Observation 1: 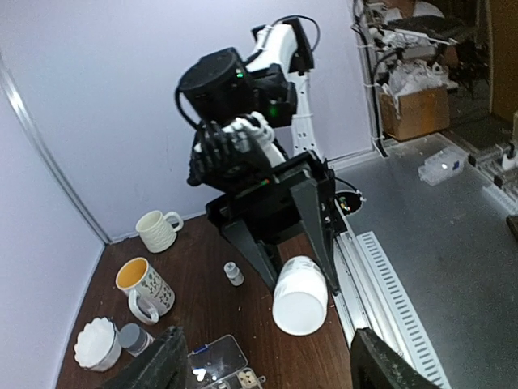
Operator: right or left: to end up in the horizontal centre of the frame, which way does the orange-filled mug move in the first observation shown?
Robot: right
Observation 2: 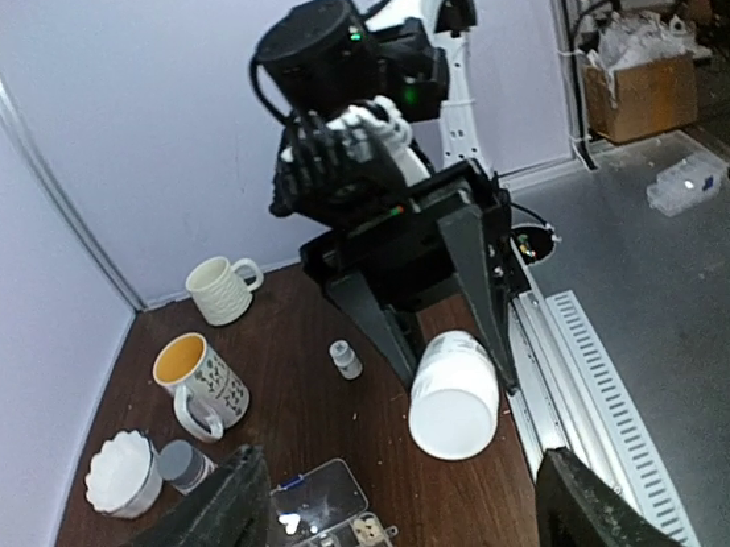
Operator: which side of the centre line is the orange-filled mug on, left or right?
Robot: left
